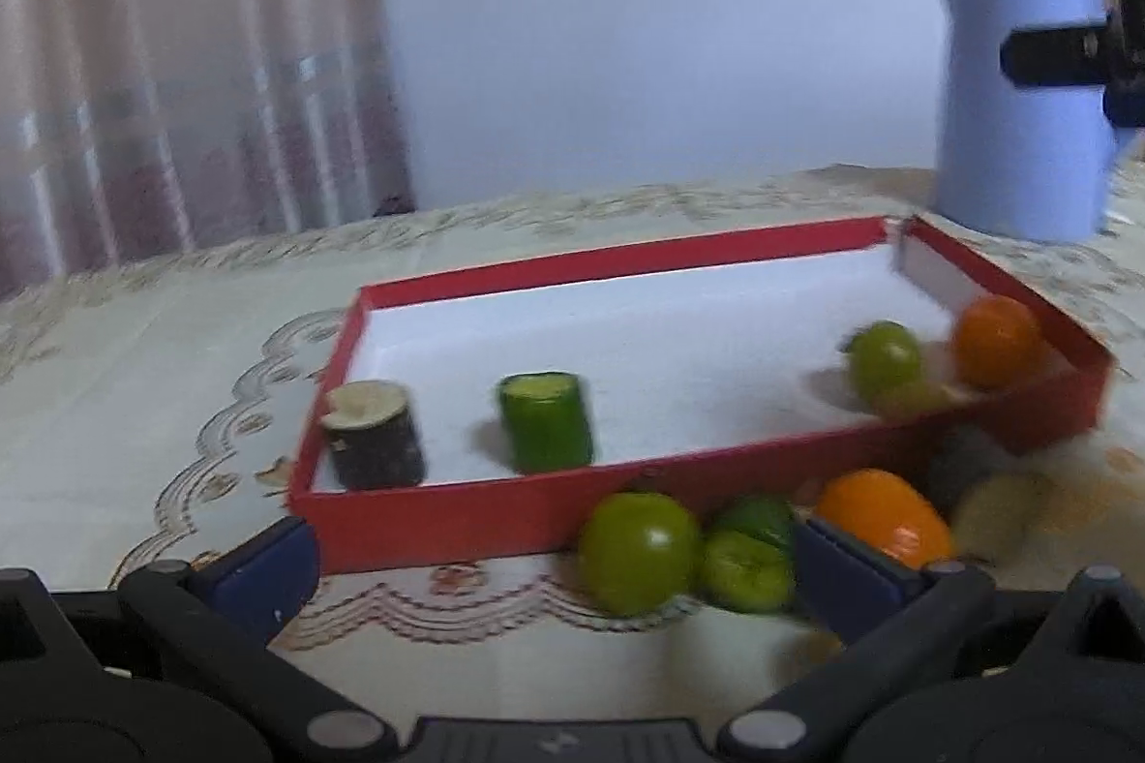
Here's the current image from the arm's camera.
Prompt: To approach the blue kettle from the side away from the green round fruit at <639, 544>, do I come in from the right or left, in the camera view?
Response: Right

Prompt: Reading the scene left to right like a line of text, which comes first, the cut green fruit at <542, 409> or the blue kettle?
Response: The cut green fruit

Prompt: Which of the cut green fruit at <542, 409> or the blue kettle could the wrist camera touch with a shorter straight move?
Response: The cut green fruit

